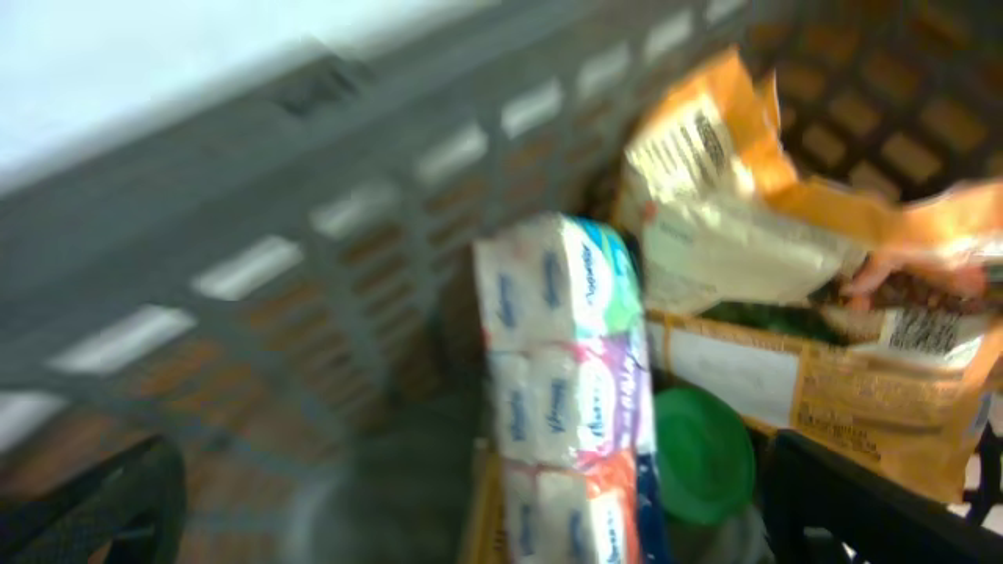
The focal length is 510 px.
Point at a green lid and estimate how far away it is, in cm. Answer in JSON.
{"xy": [706, 445], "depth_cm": 25.4}
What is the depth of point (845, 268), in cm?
19.3
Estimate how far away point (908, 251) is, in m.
0.18
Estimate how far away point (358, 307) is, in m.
0.20
